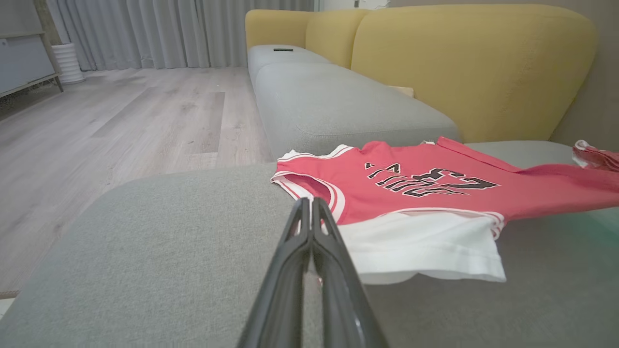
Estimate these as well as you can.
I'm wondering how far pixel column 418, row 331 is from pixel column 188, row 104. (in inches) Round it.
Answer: Roughly 82 in.
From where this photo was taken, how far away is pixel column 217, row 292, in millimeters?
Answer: 211 mm, roughly.
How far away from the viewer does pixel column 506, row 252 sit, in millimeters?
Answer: 253 mm or so.
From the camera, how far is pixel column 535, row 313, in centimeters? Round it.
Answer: Around 20 cm.
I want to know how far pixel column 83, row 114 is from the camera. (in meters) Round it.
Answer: Its depth is about 1.59 m.
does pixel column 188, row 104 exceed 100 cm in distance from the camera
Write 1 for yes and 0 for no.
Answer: 1
